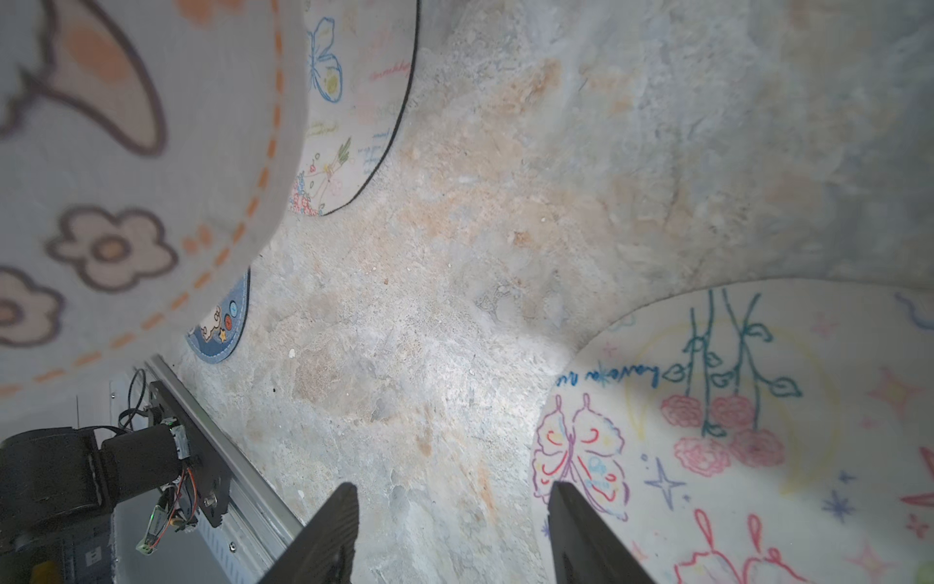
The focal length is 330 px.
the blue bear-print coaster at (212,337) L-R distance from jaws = Left 10.0 inches
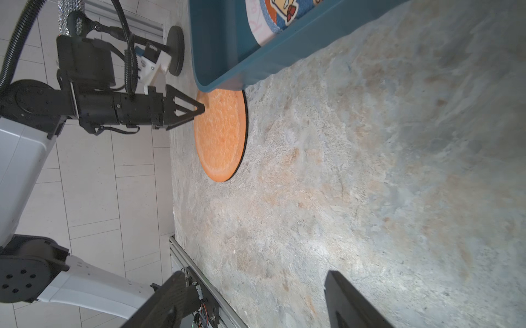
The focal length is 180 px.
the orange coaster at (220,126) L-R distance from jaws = Left 3.0 inches
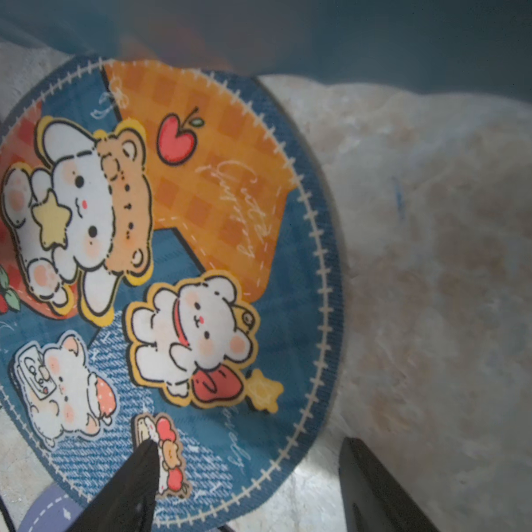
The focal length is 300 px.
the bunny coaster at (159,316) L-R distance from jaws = Left 1.5 inches
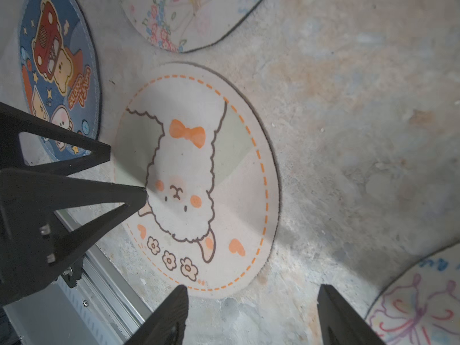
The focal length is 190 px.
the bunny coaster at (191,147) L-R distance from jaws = Left 2.0 inches
